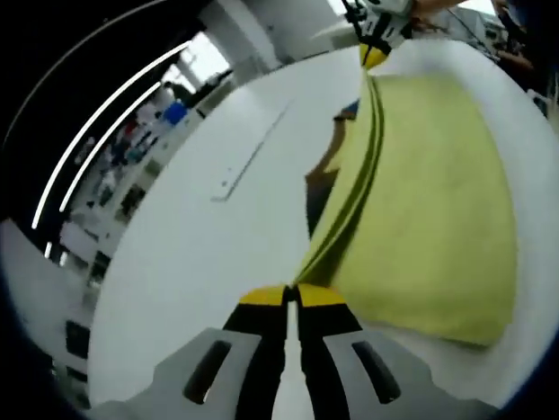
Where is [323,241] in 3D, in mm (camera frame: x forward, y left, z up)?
(144, -34, -24)

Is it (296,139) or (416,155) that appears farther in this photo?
(296,139)

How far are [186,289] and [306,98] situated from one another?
0.410 meters

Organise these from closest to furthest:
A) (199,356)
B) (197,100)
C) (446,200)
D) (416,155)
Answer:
1. (199,356)
2. (446,200)
3. (416,155)
4. (197,100)

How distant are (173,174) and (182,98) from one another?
420.4cm

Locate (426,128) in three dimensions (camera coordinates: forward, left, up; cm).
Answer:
(15.7, -16.8, 9.4)

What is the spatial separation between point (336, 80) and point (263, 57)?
12.919 ft

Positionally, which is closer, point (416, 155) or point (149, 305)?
point (416, 155)

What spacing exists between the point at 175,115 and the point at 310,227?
253.7cm

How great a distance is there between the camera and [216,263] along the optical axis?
217mm

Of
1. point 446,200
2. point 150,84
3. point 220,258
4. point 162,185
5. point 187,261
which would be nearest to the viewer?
point 446,200

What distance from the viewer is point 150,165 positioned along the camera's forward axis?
1.893m

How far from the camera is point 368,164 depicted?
170mm

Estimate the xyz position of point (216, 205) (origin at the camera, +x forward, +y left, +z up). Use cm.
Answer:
(28.9, 10.0, 0.7)

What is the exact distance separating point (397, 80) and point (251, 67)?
2425mm

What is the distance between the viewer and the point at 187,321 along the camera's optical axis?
0.610 ft

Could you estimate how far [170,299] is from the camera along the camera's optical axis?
8.78 inches

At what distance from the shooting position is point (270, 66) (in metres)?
3.144

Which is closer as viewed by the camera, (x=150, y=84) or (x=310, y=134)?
(x=310, y=134)

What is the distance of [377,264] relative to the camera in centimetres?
12.0

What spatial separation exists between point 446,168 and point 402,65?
340 mm

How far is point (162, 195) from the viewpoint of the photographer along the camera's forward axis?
50.1 cm

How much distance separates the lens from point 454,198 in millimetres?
106
